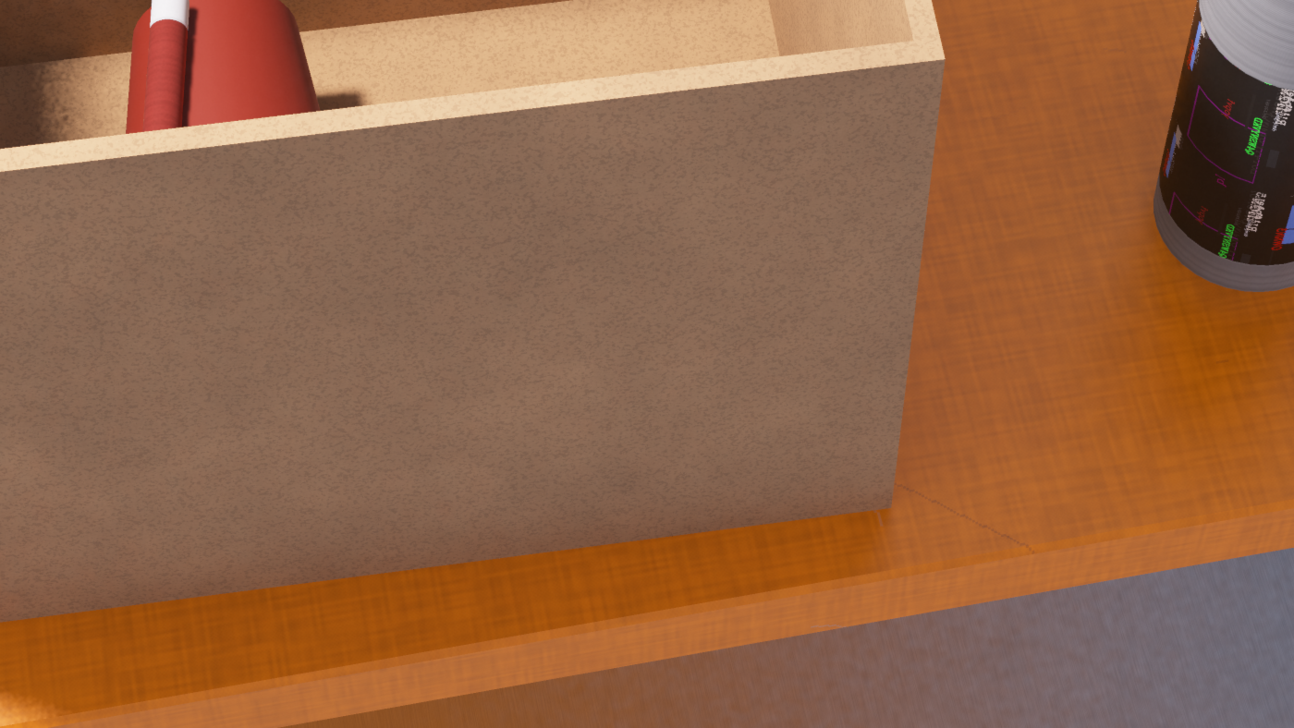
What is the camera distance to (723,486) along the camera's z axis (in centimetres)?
95.3

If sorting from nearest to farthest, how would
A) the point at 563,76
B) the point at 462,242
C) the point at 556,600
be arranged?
1. the point at 462,242
2. the point at 556,600
3. the point at 563,76

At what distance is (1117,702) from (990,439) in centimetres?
69.6

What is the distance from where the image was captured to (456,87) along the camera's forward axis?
105.3cm

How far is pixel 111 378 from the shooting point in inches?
33.79

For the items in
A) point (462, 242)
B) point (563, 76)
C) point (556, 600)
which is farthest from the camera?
point (563, 76)

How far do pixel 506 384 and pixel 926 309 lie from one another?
17.6cm

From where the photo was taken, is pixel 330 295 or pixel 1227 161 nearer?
pixel 330 295

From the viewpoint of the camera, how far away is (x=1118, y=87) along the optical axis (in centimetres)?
105.6

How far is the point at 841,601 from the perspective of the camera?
97.6cm

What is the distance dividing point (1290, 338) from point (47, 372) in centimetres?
37.8

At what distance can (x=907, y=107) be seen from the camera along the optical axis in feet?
2.642

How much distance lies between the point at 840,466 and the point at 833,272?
0.104 m

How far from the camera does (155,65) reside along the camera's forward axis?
0.969m

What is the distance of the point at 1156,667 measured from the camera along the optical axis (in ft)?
5.474

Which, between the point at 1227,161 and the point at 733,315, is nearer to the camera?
the point at 733,315

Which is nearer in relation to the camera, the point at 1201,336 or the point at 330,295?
the point at 330,295

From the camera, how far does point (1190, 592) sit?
1.690m

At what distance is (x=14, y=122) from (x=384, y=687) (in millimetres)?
223

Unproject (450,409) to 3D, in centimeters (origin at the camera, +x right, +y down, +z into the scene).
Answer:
(-5.2, 1.2, 89.6)

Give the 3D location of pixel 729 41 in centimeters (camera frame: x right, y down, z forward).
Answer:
(2.6, -10.2, 106.2)

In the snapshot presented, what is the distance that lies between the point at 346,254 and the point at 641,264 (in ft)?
0.249

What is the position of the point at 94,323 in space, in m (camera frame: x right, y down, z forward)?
(-0.137, -0.010, 0.836)
